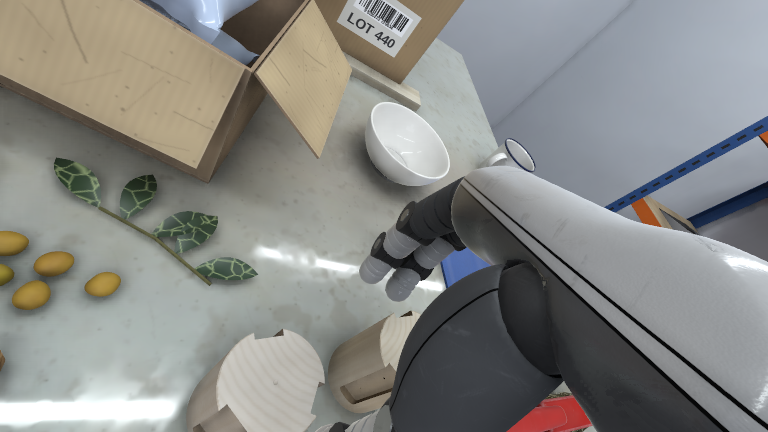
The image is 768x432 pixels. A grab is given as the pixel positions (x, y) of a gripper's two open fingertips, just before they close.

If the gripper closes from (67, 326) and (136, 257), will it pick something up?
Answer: Yes

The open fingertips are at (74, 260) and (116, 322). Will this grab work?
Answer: No

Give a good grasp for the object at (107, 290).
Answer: [[90, 267], [116, 307]]

